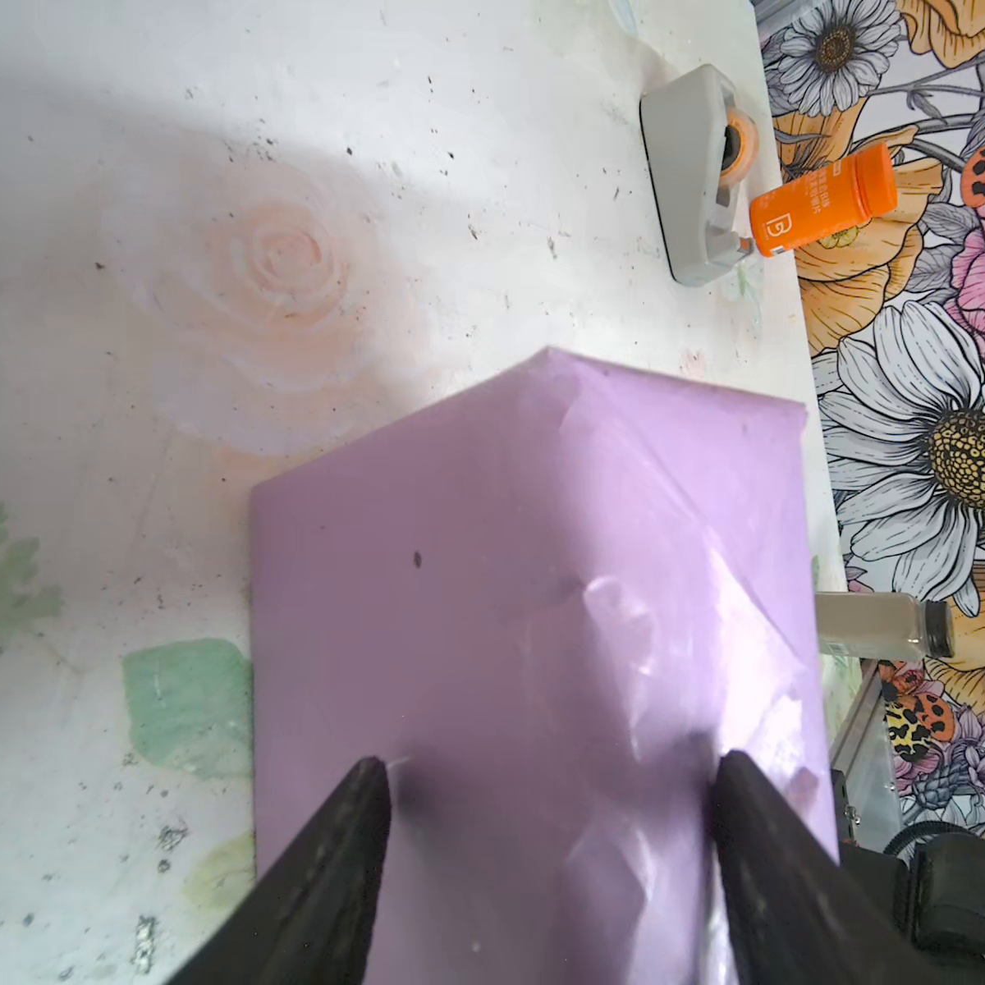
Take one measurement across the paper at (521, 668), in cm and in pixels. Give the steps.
True size ≈ 14.2 cm
Edges: (254, 673), (818, 664)
Size in the image = √((818 - 254)² + (673 - 664)²) = 564 px
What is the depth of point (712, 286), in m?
0.431
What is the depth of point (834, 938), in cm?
6.1
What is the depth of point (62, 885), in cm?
12.5
